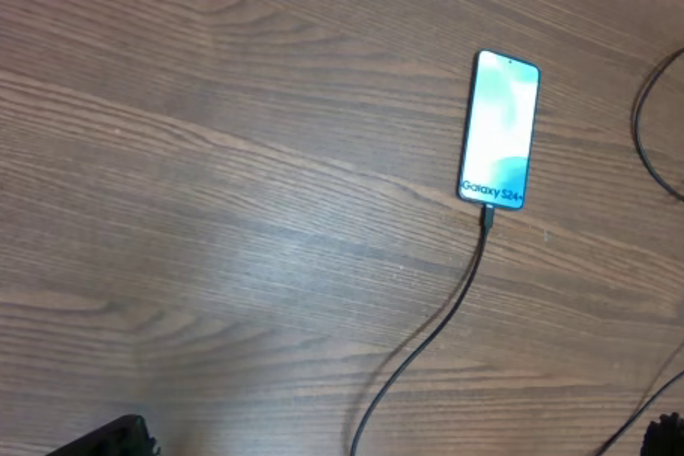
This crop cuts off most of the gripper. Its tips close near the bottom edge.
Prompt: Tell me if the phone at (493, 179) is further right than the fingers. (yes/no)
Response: yes

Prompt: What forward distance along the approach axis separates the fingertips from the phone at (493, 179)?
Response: About 16 in along the axis.

